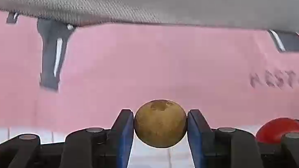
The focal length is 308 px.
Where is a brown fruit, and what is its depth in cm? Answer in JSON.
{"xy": [161, 128], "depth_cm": 13.3}
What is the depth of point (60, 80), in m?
0.244
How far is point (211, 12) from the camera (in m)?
0.320
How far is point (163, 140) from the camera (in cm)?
13.4
